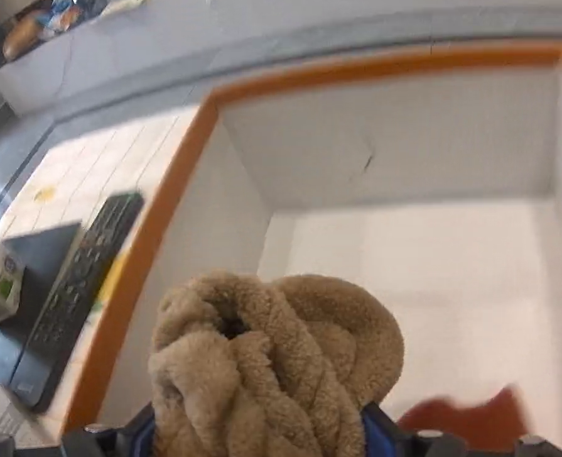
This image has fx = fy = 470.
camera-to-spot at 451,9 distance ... 1391 mm
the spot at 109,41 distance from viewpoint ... 1785 mm
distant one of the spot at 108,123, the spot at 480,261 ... the spot at 108,123
